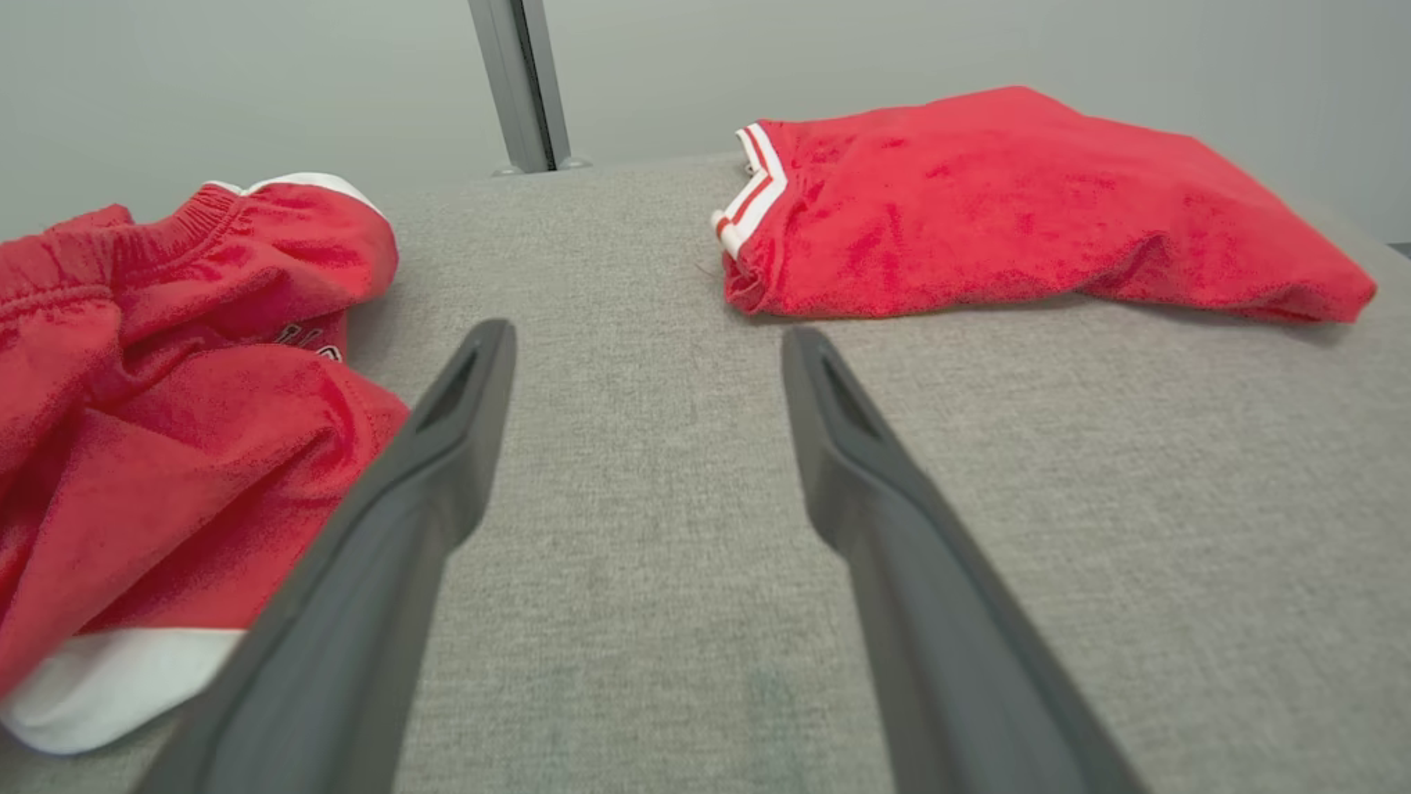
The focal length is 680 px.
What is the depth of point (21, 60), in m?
0.634
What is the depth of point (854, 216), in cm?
26.3
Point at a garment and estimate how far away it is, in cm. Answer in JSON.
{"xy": [983, 198], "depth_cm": 26.3}
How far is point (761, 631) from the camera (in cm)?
15.8
